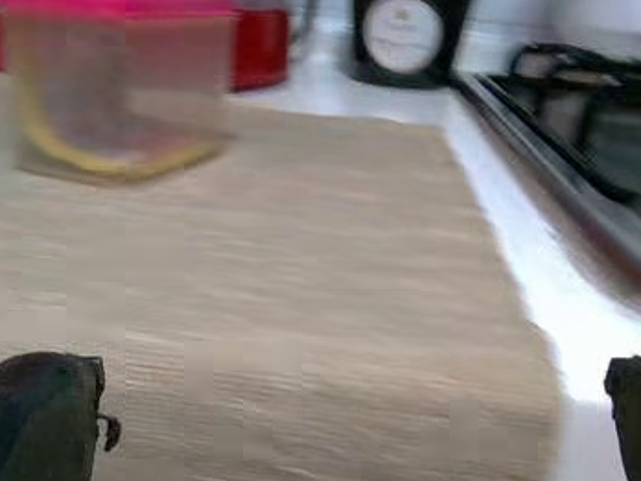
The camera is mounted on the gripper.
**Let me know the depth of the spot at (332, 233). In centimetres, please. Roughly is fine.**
about 24 centimetres

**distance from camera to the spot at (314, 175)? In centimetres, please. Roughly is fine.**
about 31 centimetres

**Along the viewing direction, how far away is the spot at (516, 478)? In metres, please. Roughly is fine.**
about 0.16 metres

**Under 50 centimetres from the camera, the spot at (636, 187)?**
yes

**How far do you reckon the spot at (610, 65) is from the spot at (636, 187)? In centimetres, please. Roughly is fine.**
about 23 centimetres

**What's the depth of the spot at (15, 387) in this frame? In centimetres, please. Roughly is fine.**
about 8 centimetres

